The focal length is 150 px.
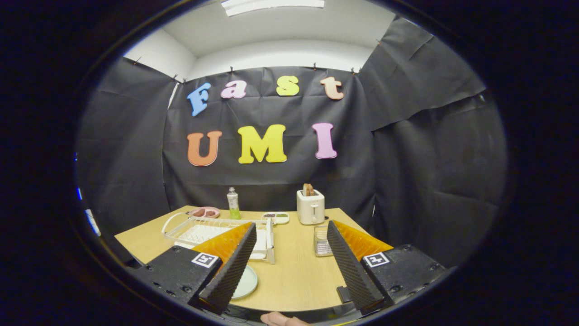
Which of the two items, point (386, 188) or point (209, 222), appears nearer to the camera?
point (209, 222)

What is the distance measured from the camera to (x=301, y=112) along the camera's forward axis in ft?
3.417

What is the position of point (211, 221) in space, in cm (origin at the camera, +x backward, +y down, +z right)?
(-58.1, 30.3, -40.4)

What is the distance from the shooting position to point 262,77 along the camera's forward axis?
1019 millimetres

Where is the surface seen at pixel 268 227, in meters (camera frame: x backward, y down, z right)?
(-0.498, 0.260, -0.094)

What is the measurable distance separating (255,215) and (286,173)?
0.387m

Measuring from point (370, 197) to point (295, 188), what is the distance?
0.615 m

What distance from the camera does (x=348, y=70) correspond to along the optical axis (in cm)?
107.1

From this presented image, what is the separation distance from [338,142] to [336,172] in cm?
25.5

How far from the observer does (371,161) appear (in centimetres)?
102.9

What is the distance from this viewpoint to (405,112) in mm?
598

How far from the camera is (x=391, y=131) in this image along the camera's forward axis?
0.772 meters

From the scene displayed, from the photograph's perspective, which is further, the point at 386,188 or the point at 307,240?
the point at 386,188

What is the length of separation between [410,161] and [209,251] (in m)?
0.906

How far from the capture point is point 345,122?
1039 mm

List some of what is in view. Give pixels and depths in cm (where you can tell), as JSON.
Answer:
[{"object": "table", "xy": [294, 276]}, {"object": "plate", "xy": [246, 281]}, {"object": "basket", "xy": [321, 242], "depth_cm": 40.9}]

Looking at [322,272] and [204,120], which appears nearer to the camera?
[322,272]

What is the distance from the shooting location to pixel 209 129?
96.9 cm
